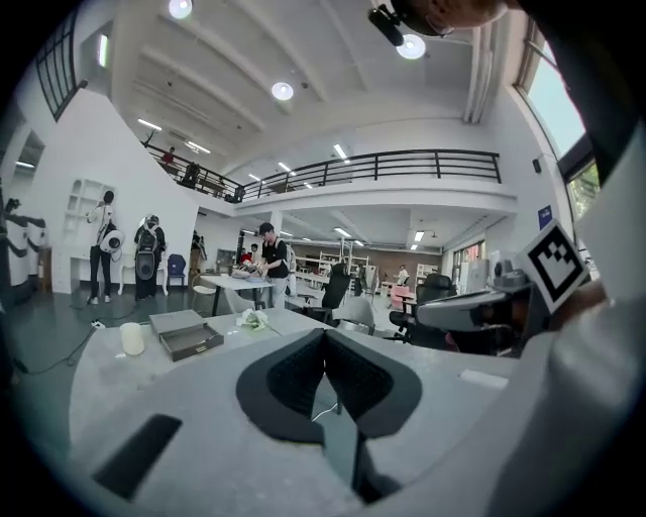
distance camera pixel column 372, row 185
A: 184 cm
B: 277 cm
B

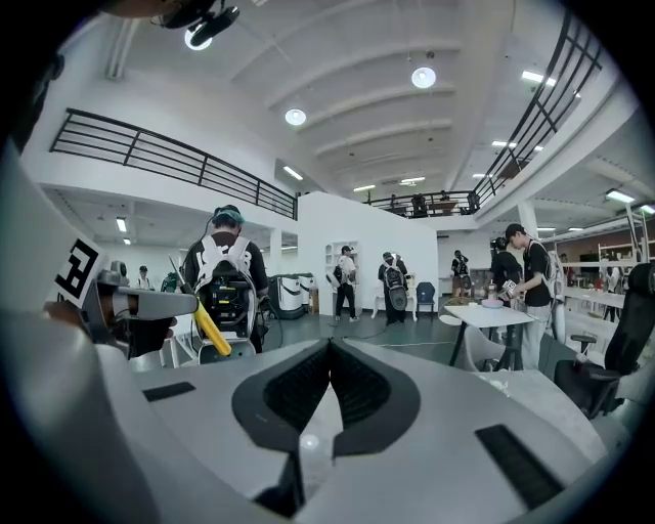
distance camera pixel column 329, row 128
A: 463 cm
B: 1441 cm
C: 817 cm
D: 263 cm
A

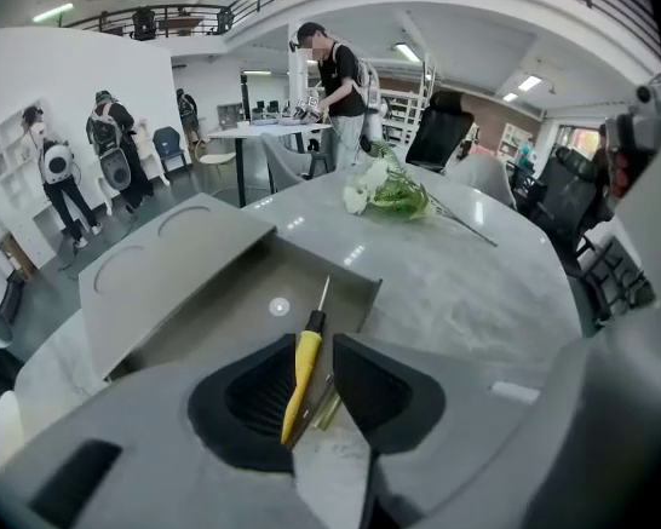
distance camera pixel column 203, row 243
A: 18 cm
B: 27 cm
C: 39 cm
A

